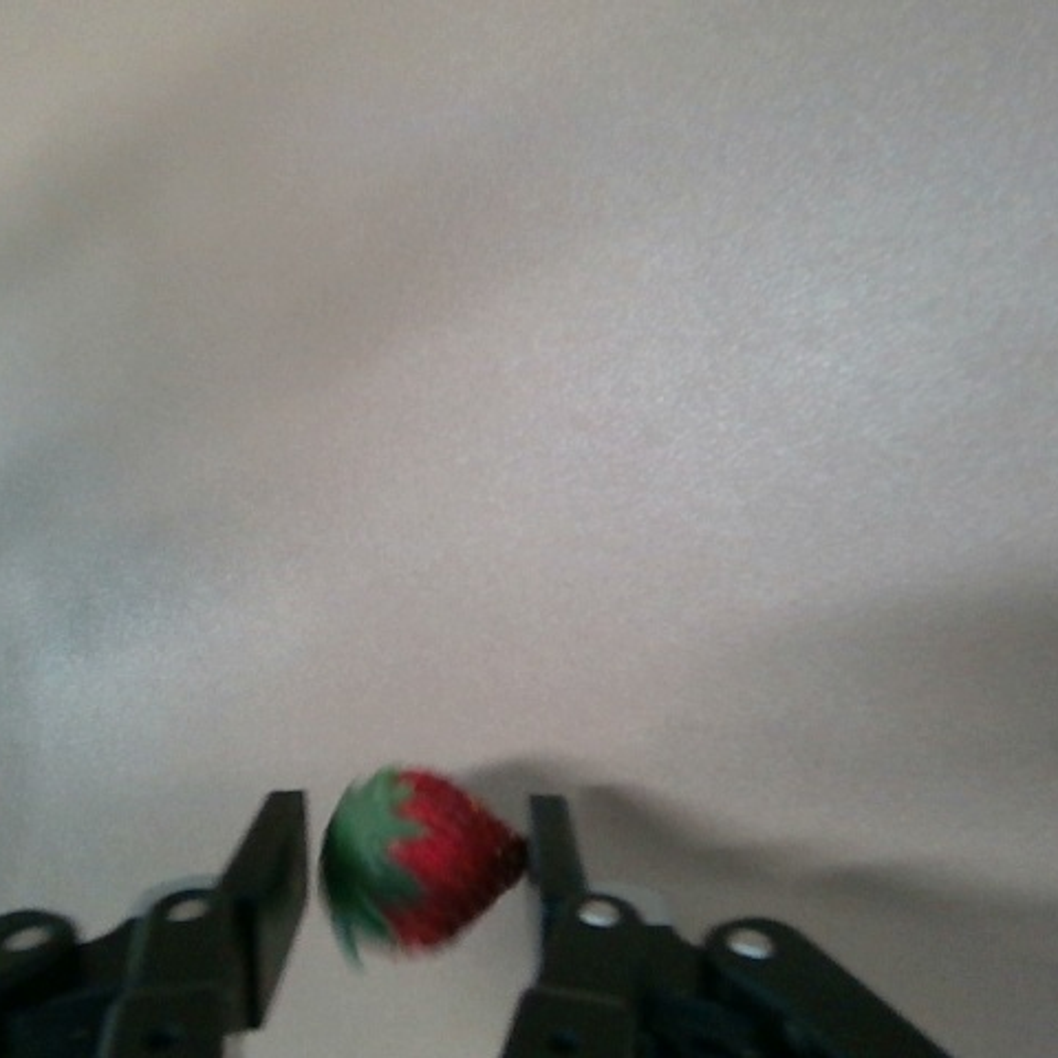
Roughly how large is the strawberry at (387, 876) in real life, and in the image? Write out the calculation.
Physical size ~ 3.1 cm
Edges: (333, 927), (472, 798)
Size in pixels = sqrt((472 - 333)**2 + (927 - 798)**2) = 190 px
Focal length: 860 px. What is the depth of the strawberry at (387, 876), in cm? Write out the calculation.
Distance = focal length * physical size / size in pixels = 860 * 3.1 / 190 = 14.0 cm
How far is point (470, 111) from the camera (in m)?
0.176
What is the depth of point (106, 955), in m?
0.110
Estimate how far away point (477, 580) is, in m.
0.181
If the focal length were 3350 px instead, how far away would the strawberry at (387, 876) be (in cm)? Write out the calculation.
Distance = focal length * physical size / size in pixels = 3350 * 3.1 / 190 = 54.7 cm
